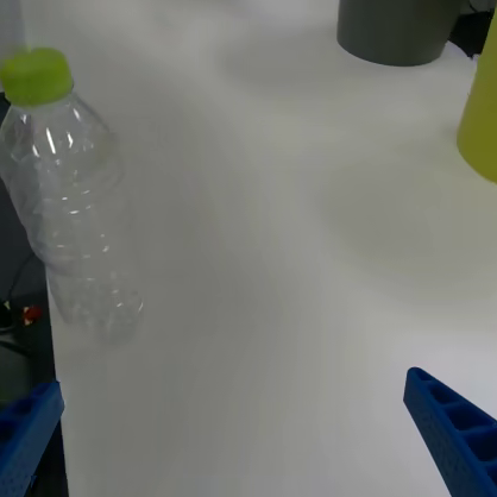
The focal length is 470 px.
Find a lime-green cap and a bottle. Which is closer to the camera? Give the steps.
Lime-green cap: pixel (43, 74), depth ≈ 21.0 cm
Bottle: pixel (67, 180), depth ≈ 23.4 cm
Comparison: 21.0 < 23.4
Closer to the camera: lime-green cap
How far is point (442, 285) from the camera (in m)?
0.391
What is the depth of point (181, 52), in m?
0.667
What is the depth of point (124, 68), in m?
0.633
